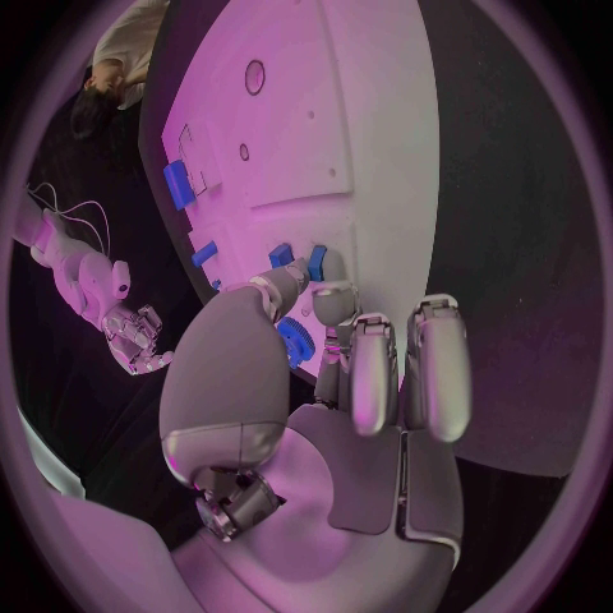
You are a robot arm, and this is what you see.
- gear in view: Yep
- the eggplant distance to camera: No eggplant in this image
